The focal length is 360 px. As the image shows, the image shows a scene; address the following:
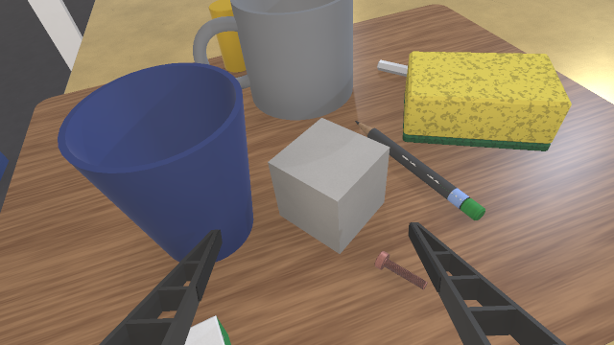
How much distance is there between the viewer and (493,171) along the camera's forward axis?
0.236m

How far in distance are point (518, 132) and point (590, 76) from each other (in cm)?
12.8

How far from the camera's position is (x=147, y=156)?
0.207 metres

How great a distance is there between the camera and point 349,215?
0.189m

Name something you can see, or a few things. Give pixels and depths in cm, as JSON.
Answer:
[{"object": "sponge", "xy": [484, 100], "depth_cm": 22.6}, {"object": "cup", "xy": [162, 130], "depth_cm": 20.7}, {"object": "pen", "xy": [427, 174], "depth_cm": 22.7}, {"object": "mug", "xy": [291, 54], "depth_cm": 25.0}, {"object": "cube", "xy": [330, 182], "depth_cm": 17.9}, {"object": "cylinder", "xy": [227, 38], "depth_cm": 32.7}]

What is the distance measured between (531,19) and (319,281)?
36.4cm

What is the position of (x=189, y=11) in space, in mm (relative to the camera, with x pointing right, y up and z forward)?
(-154, 211, 476)

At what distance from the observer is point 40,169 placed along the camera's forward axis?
10.88 inches

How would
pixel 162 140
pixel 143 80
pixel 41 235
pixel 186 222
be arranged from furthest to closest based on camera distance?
pixel 41 235
pixel 162 140
pixel 143 80
pixel 186 222

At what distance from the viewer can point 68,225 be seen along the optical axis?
23.5 centimetres

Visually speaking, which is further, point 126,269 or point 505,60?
point 505,60

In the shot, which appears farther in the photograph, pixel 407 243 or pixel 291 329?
pixel 407 243

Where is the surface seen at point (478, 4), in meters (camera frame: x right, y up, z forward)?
(0.195, 0.192, 0.414)

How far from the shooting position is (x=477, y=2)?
418 mm

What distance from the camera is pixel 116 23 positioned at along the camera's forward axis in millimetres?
468

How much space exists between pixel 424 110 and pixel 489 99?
0.127 ft

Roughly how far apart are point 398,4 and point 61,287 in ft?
1.407

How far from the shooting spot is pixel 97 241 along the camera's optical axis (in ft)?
0.735
